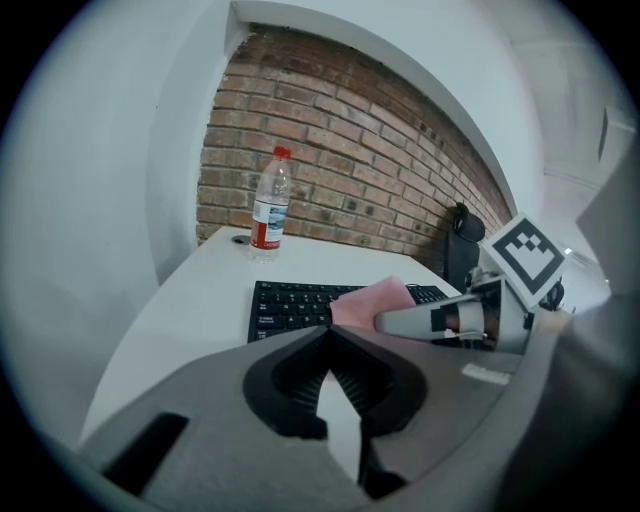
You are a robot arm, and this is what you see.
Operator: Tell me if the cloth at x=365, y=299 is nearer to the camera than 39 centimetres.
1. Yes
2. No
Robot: 1.
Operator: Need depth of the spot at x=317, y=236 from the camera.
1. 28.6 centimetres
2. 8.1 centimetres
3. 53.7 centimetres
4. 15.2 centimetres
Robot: 3.
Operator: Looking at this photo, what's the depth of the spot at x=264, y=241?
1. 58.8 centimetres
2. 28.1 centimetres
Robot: 2.
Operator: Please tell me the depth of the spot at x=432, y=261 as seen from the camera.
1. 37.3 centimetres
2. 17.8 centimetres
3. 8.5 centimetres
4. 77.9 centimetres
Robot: 4.
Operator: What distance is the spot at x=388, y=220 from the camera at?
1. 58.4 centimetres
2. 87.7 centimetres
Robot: 1.
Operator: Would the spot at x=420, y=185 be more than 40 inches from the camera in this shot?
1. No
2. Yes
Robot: 1.
